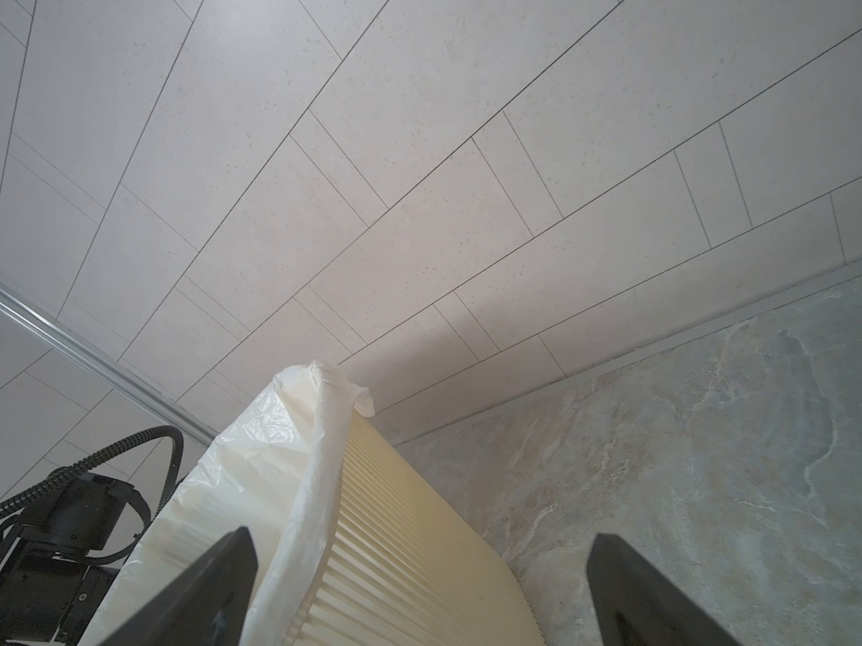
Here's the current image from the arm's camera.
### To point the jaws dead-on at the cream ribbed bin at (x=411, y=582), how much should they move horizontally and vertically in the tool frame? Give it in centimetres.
0.6 cm left, then 13.0 cm down

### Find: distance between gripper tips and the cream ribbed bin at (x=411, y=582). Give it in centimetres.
approx. 14.9 cm

